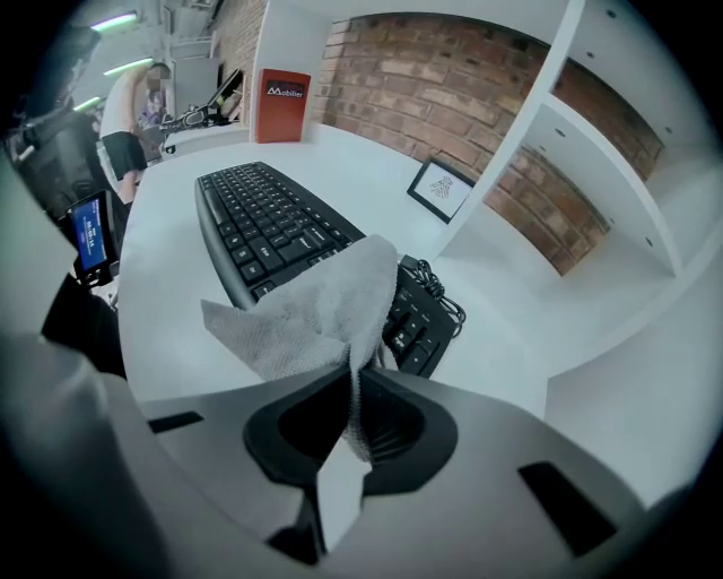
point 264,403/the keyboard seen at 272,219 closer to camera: Point 264,403.
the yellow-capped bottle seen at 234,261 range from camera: No yellow-capped bottle visible.
